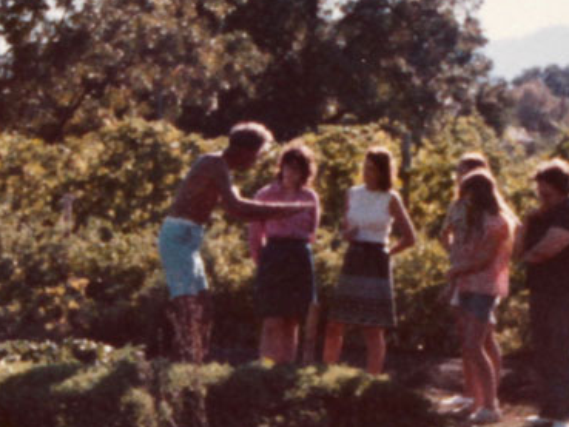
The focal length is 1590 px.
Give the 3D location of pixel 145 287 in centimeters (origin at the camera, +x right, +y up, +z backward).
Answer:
(-123, -66, -1414)

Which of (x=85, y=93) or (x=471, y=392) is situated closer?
(x=471, y=392)

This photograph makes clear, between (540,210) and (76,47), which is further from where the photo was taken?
(76,47)

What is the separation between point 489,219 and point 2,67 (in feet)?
107

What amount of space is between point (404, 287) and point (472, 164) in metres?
3.40

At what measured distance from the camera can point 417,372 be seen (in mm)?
12430

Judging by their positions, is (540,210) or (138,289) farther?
(138,289)

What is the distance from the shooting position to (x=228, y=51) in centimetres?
4072

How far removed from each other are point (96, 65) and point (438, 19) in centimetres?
903

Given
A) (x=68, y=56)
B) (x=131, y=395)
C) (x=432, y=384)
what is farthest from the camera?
(x=68, y=56)

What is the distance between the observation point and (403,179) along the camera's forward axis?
16.5 meters

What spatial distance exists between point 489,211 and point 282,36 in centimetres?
3279

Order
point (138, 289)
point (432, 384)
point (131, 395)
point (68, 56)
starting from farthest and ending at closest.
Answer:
point (68, 56)
point (138, 289)
point (432, 384)
point (131, 395)

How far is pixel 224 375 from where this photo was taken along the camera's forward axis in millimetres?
9576

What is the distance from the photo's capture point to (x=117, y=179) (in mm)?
17855

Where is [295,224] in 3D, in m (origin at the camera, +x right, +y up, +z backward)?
(0.07, -0.07, -10.26)

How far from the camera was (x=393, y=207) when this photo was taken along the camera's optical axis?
10382mm

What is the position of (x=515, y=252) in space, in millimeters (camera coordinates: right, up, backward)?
(1463, -244, -10132)

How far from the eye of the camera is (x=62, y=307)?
1411 cm

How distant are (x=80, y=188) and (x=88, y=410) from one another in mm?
9251

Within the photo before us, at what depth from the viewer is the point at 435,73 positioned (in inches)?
1645

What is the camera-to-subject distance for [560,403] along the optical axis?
32.8ft

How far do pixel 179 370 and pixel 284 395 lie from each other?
0.65 metres
